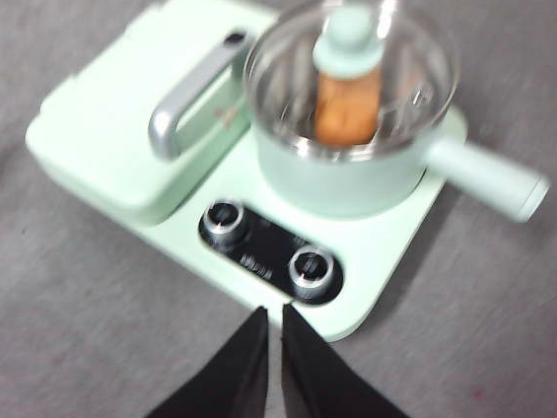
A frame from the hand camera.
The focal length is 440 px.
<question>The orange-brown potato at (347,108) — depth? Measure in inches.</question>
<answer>roughly 13.1 inches</answer>
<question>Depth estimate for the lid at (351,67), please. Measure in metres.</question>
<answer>roughly 0.312 metres</answer>
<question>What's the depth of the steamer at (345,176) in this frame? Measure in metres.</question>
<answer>roughly 0.321 metres</answer>
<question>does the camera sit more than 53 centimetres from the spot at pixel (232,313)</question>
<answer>no</answer>
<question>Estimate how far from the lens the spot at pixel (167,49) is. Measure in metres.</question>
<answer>roughly 0.458 metres</answer>
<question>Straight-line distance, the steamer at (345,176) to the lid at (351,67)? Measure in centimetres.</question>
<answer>roughly 7.6 centimetres</answer>
